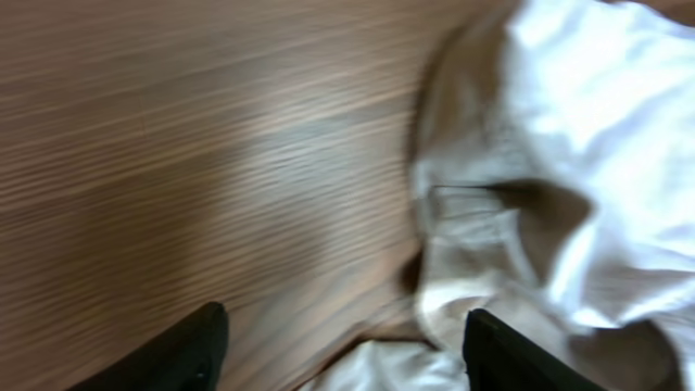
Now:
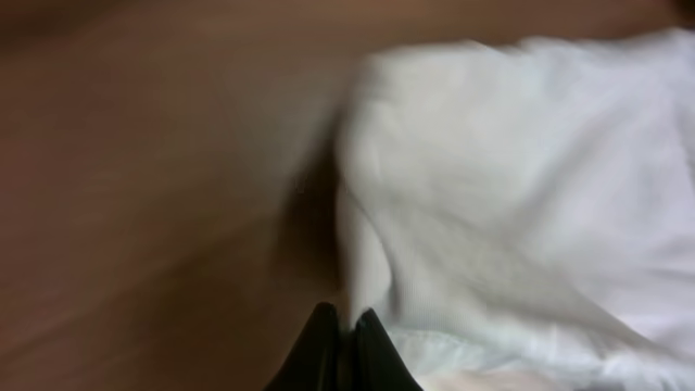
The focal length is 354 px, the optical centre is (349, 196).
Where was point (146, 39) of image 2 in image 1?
out of view
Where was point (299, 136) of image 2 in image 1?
[372, 52]
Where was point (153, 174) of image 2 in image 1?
[213, 55]
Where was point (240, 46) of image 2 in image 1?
out of view
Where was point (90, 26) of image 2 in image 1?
out of view
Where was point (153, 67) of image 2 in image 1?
out of view
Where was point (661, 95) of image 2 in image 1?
out of view
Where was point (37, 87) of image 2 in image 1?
out of view
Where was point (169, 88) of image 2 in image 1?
out of view
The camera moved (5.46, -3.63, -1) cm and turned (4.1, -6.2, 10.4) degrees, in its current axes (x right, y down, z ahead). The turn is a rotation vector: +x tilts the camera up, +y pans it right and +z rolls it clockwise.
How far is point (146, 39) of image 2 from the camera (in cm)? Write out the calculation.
In image 1: out of view, so can't triangulate
Depth ≈ 21.3 cm
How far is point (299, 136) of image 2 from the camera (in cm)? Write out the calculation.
In image 1: (372, 52)
Lens distortion: small
Corrected for the turn = (372, 52) rotated by (-4.1, 6.2, -10.4) degrees = (386, 74)
Shift in x = 386 − 299 = 87 px
Pixels from centre = 386 − 349 = 37 px
Depth = (focal length × move right − pixels from centre × move ahead) ÷ shift = (354 × 5.46 − 37 × (-1)) ÷ 87 = (1932.84 − (-37)) ÷ 87 = 1969.84 ÷ 87 = 22.6 cm
